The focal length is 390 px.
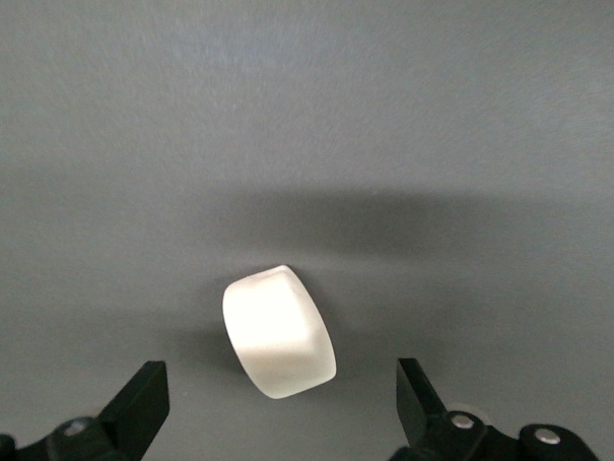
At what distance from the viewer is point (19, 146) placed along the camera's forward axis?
18.2 cm

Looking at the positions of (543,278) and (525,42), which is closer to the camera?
(525,42)

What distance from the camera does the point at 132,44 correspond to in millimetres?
172

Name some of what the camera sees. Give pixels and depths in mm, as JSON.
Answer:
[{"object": "bun", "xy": [277, 333], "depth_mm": 169}]

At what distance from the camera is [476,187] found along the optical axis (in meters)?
0.18

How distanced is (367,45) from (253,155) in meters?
0.07

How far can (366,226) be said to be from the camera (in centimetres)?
19.0

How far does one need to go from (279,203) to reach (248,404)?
0.371 feet

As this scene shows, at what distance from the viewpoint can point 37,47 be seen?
0.17 m

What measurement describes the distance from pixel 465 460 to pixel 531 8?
0.18 meters

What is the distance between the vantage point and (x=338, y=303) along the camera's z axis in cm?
19.9

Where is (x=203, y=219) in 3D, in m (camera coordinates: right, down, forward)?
(-0.050, -0.005, 0.190)

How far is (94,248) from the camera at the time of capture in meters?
0.19

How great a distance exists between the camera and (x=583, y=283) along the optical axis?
0.644 ft

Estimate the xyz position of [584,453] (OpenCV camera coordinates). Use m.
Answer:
(0.065, 0.052, 0.091)

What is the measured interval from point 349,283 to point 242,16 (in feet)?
0.43

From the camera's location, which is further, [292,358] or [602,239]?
[602,239]
